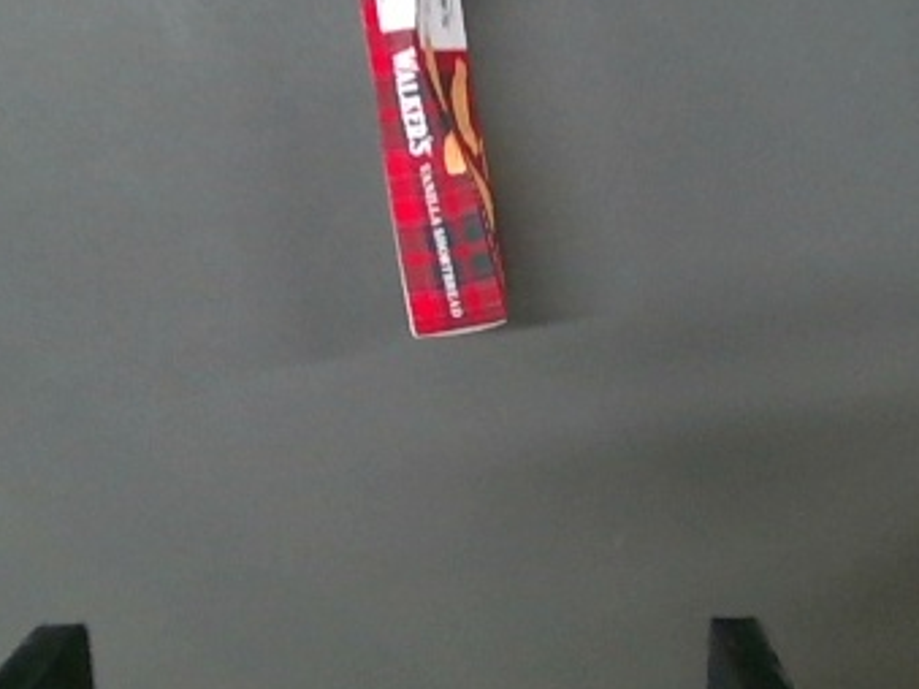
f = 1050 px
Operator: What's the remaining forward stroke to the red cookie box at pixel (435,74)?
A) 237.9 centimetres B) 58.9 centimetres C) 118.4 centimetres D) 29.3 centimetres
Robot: D
